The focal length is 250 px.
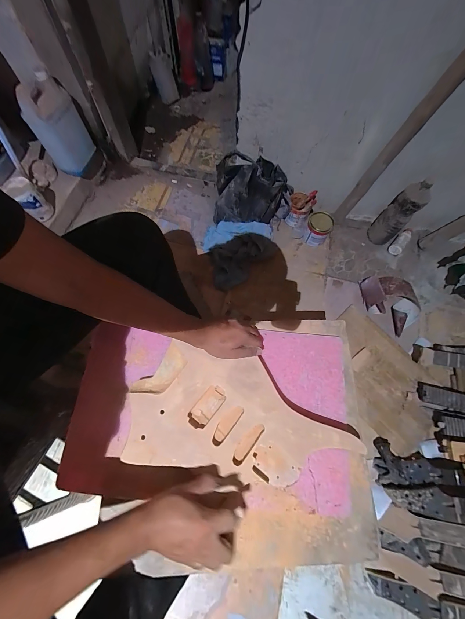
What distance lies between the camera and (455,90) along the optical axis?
674mm

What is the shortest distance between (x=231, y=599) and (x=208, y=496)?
617mm

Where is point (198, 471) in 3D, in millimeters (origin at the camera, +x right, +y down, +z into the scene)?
(-58, 281, 431)

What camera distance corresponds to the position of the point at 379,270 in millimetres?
1103

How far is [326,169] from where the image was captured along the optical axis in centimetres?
109.6

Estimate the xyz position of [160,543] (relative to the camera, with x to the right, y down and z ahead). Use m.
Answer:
(-0.095, 0.308, 0.327)

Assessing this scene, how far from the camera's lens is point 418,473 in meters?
0.788

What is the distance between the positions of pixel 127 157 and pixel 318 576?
1717 mm

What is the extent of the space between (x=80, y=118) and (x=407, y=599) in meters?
1.952

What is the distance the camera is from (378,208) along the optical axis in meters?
1.115

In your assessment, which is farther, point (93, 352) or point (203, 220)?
point (203, 220)

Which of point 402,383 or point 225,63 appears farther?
point 225,63

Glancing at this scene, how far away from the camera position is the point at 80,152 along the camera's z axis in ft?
3.516

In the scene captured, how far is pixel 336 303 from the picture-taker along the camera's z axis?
1.036 m

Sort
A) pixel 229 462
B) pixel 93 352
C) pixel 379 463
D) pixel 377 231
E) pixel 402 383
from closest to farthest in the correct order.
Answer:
pixel 229 462, pixel 93 352, pixel 379 463, pixel 402 383, pixel 377 231

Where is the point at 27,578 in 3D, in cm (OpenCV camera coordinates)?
(-20.6, 27.1, 25.1)

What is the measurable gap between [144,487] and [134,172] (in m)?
1.348

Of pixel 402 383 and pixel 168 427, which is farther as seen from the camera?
pixel 402 383

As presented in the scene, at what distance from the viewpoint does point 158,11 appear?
3.736ft

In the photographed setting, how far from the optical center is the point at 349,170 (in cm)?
107.6

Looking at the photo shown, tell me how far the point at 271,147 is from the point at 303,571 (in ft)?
4.778

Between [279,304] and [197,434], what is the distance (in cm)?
67.8

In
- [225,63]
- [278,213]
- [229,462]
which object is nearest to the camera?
[229,462]
